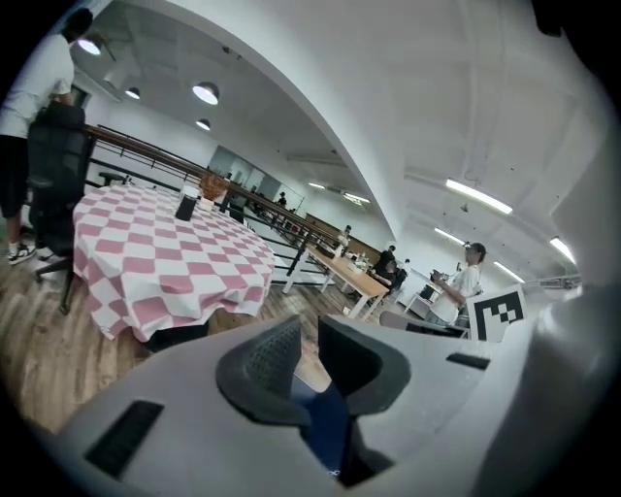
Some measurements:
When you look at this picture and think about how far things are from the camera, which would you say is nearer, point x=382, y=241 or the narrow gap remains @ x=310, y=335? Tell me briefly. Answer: Should be the narrow gap remains @ x=310, y=335.
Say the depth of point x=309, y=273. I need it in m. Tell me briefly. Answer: I'd estimate 2.86 m.
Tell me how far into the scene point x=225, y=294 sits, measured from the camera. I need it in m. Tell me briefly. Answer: Estimated at 0.38 m.
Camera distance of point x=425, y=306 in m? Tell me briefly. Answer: Depth: 4.07 m.
